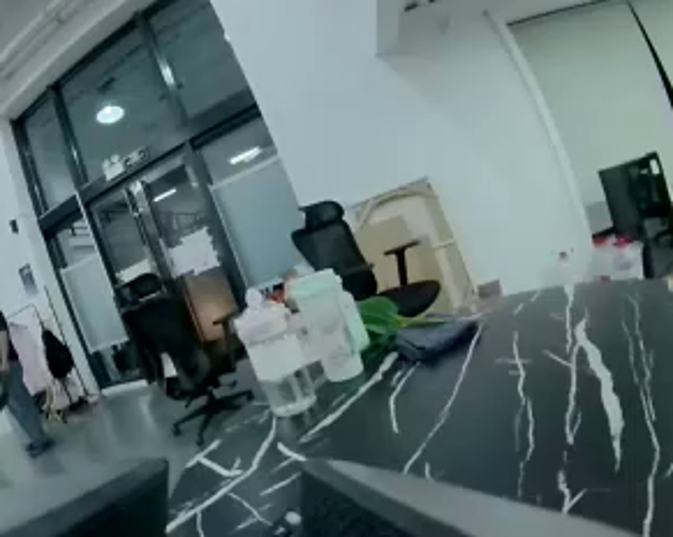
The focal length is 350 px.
How much distance separates the camera from pixel (412, 121) (m)? Reply in plain English.
About 3.12 metres.
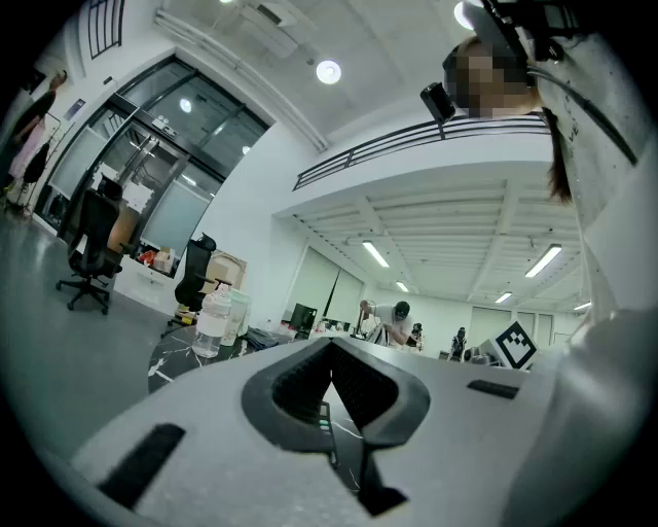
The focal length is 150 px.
How much distance separates the camera from pixel (396, 194) (m)? Reply in plain English.
About 2.05 metres.
